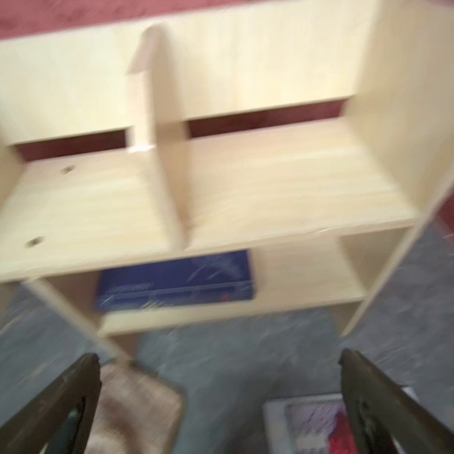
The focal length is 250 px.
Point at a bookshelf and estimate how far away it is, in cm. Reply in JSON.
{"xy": [251, 177], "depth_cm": 25.3}
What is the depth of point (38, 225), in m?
0.240
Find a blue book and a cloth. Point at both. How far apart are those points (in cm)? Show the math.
Blue book: pixel (176, 283), depth ≈ 29.4 cm
Cloth: pixel (140, 408), depth ≈ 34.2 cm
Offset in the image plane ≈ 17.7 cm
Depth offset = 34.2 - 29.4 = 4.8 cm
Distance = √(offset in the image plane² + depth offset²) = √(17.7² + 4.8²) = 18.3 cm
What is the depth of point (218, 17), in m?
0.219
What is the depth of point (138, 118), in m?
0.151
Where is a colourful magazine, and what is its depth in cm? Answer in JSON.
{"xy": [310, 420], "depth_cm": 32.2}
